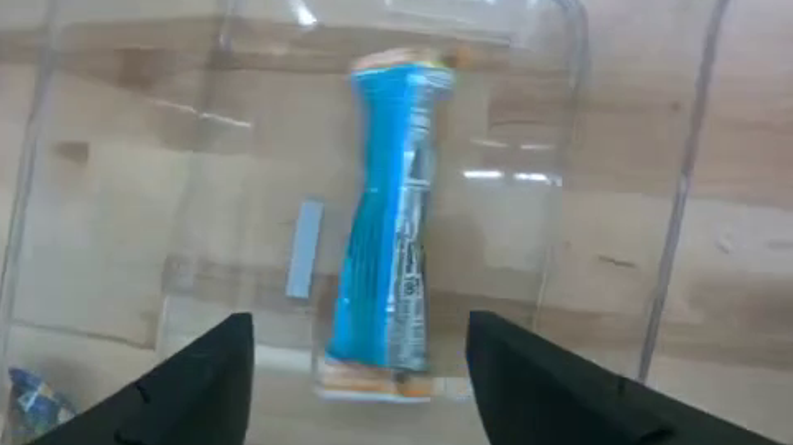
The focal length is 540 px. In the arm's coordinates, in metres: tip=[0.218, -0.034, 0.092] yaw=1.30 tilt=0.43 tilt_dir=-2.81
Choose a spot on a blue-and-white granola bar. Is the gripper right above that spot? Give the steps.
Blue-and-white granola bar: at (393, 238)
Spot straight below the gripper: (413, 298)
Error right in the picture ≈ -0.006 m
Error up in the picture ≈ 0.021 m
Picture right, in the arm's axes = (cos(yaw), sin(yaw)) = (cos(1.30), sin(1.30)) = (0.267, 0.964)
Picture up, in the arm's axes = (-sin(yaw), cos(yaw)) = (-0.964, 0.267)
Move = error right × picture right + error up × picture up = -0.006 × (0.267, 0.964) + 0.021 × (-0.964, 0.267) = (-0.022, 0.000) m
New position = tip + move = (0.218, -0.034) + (-0.022, 0.000) = (0.196, -0.034) m
Length of the move = √((-0.022)² + 0.000²) = 0.022 m
Lined up (within 0.02 m)? 0.022 ≥ 0.02, so no
